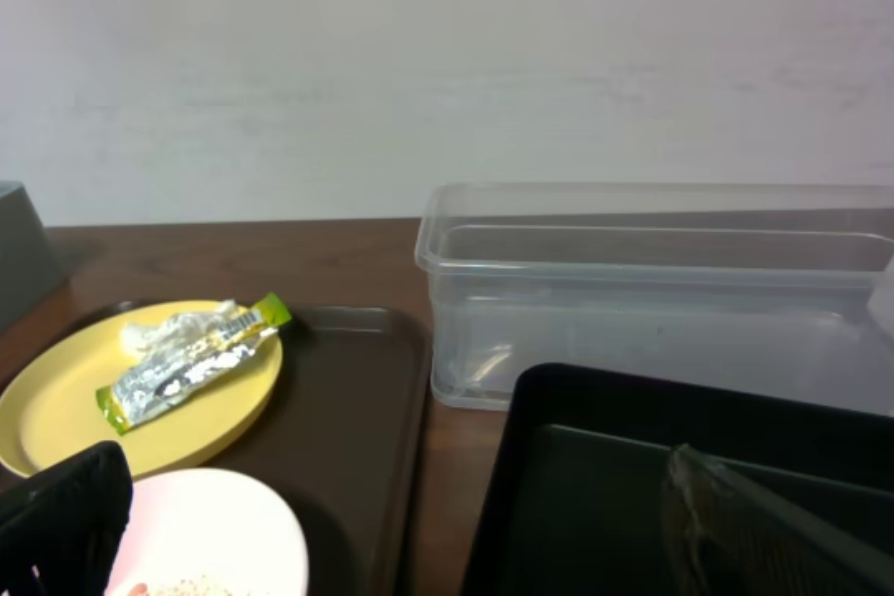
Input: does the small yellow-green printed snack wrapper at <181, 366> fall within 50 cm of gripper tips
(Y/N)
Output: Y
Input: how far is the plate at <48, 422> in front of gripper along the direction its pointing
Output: 21.1 cm
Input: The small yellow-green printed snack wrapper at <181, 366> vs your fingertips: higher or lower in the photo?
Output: higher
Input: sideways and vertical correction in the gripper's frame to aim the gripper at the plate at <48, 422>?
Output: left by 22.4 cm, then down by 15.1 cm
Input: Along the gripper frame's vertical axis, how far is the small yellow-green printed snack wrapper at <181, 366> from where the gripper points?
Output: down by 11.9 cm
